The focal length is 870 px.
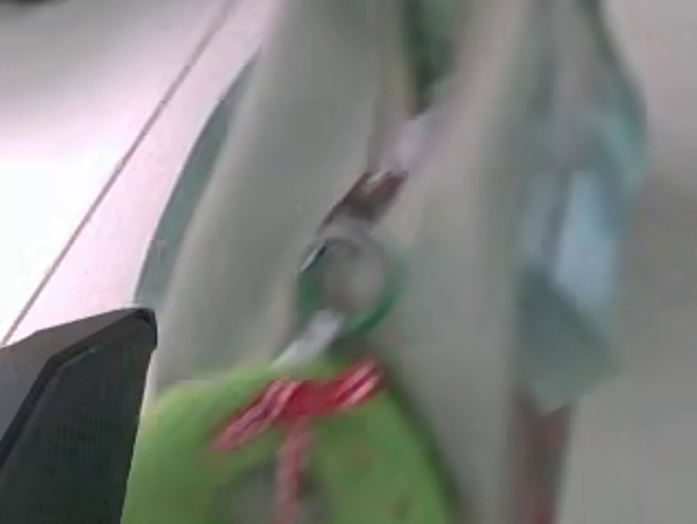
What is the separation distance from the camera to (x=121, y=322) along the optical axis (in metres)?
0.09

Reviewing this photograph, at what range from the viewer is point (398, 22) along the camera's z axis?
220mm

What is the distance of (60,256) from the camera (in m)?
0.37

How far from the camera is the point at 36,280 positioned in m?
0.36

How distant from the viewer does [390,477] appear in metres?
0.14

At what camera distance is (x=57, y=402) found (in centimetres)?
7.3

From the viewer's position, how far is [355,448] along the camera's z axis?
13.9cm

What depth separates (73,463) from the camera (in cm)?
7.6
